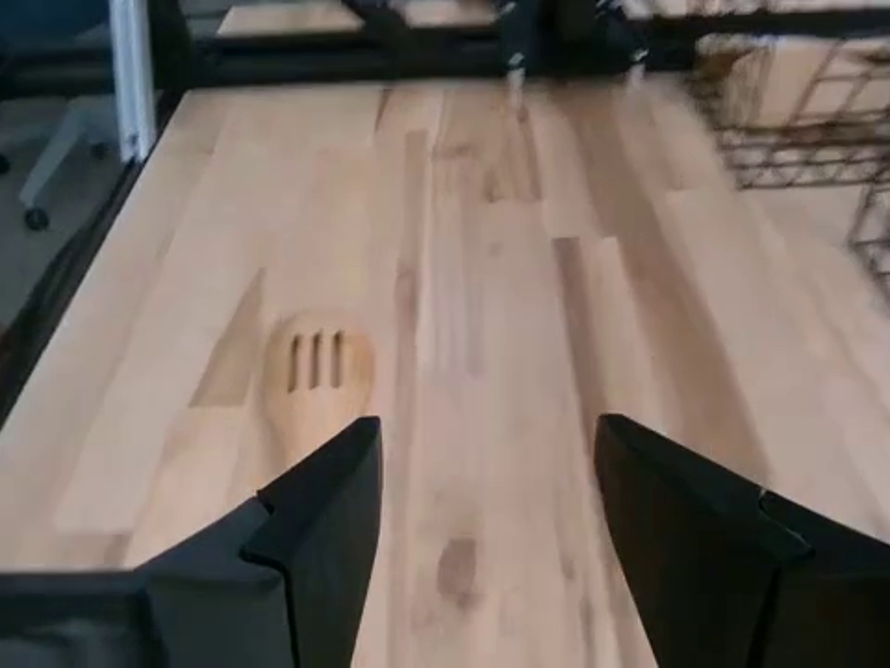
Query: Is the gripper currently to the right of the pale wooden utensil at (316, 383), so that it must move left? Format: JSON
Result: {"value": true}
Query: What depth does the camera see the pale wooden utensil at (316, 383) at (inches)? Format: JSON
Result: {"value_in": 13.2}
